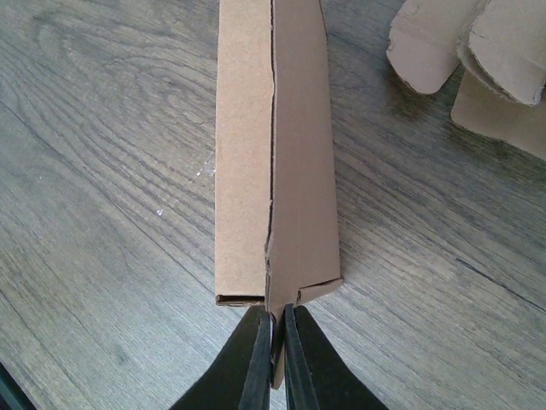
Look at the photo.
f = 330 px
Need the camera-distance difference: the spot at (57, 390) minus the spot at (431, 393). Report lengths in inches. Round it.
3

Quick one: the spot at (394, 278) nearer the lens than the spot at (65, 284)?
Yes

Estimate the camera's range to the spot at (461, 207). Report lengths in inches. Round it.
9

